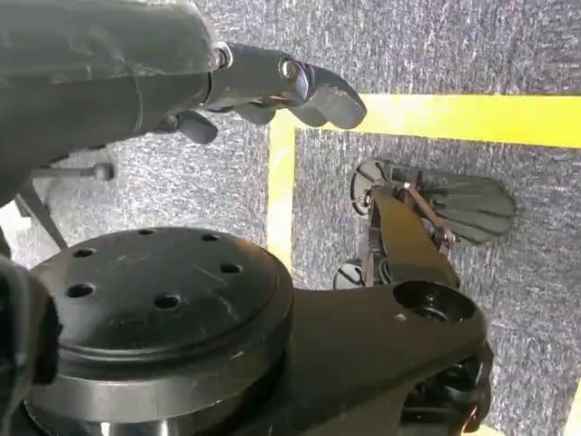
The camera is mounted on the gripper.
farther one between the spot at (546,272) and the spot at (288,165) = The spot at (288,165)
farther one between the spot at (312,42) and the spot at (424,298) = The spot at (312,42)
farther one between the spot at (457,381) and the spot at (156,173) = The spot at (156,173)
